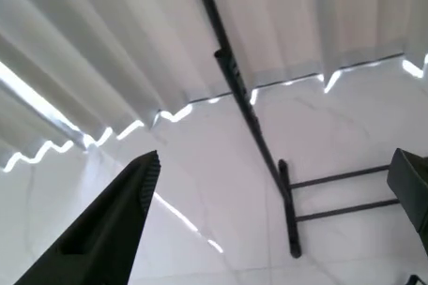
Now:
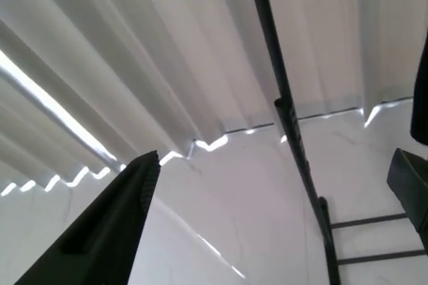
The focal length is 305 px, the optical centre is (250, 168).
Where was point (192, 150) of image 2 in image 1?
[157, 121]
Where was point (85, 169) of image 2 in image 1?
[48, 144]
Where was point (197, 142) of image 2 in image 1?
[161, 113]
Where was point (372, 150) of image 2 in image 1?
[330, 114]
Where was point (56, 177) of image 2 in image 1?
[17, 155]
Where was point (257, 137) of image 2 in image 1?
[220, 105]
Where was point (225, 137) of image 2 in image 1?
[189, 106]
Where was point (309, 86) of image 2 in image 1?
[269, 52]
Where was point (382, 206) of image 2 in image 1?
[339, 165]
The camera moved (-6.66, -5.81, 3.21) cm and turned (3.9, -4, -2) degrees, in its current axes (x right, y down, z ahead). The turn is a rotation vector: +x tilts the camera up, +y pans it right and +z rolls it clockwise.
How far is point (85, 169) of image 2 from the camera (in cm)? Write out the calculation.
Same point in image 1: (48, 144)
Lens distortion: small
With the camera's turn undone = (48, 144) rotated by (-3.9, 4, 2) degrees = (79, 159)
Parallax in y = 159 − 169 = -10 px
Pixels from centre = 159 − 168 = -9 px
Depth = (focal length × move down − pixels from centre × move ahead) ÷ parallax = (305 × (-5.81) − (-9) × 3.21) ÷ (-10) = (-1772.05 − (-28.89)) ÷ (-10) = -1743.16 ÷ (-10) = 174.3 cm
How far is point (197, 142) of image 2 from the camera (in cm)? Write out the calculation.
Same point in image 1: (161, 113)
Lens distortion: small
With the camera's turn undone = (161, 113) rotated by (-3.9, 4, 2) degrees = (186, 132)
Parallax in x = 186 − 197 = -11 px
Pixels from centre = 186 − 250 = -64 px
Depth = (focal length × move right − pixels from centre × move ahead) ÷ parallax = (305 × (-6.66) − (-64) × 3.21) ÷ (-11) = (-2031.3 − (-205.44)) ÷ (-11) = -1825.86 ÷ (-11) = 166.0 cm
